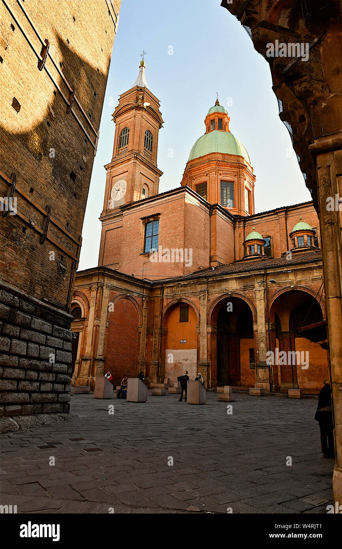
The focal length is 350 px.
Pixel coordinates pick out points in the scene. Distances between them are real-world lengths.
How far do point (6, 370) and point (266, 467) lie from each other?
5.35 metres

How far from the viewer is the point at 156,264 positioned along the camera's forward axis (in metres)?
28.0

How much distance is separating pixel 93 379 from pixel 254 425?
13.2 m

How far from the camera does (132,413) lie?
1046 cm

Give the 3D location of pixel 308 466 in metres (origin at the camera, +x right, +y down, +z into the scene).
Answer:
(1.92, 2.67, 4.83)

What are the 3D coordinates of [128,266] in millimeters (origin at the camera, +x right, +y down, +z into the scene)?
(-3697, -699, 29906)

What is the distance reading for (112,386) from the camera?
1522 cm

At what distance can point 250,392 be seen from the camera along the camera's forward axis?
18859 mm

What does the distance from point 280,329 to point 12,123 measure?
67.8ft

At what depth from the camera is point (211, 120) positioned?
1640 inches

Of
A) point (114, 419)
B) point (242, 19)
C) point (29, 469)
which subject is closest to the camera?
point (29, 469)

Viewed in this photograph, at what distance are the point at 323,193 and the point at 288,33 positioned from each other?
2.67m

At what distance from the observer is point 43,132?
29.3 ft

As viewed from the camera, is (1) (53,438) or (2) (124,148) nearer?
(1) (53,438)

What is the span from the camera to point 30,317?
8.02m

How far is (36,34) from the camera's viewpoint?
843cm

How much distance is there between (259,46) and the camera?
5.30m

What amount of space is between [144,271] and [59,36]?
19.9 m

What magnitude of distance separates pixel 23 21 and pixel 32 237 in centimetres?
490

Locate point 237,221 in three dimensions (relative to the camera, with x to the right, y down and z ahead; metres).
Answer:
(6.20, -4.92, 32.31)

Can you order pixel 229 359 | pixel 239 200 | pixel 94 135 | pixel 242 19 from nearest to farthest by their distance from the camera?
pixel 242 19 < pixel 94 135 < pixel 229 359 < pixel 239 200

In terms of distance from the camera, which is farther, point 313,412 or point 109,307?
point 109,307

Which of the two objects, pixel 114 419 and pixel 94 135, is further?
pixel 94 135
